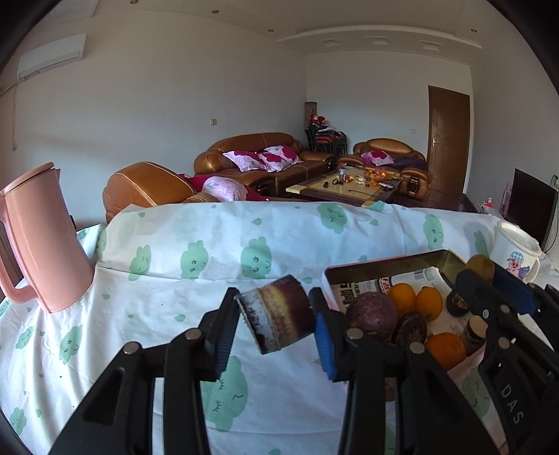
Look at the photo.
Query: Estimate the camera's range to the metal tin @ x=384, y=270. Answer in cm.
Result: Roughly 23.0 centimeters.
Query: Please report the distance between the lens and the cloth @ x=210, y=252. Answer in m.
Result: Roughly 0.302 meters.
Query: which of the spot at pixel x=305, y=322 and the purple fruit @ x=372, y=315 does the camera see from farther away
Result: The purple fruit @ x=372, y=315.
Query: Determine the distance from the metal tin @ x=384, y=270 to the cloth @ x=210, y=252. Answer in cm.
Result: Roughly 23.7 centimeters.
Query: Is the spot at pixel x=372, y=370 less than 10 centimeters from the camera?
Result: Yes.
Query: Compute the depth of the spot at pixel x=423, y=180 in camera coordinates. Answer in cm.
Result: Roughly 251.0 centimeters.
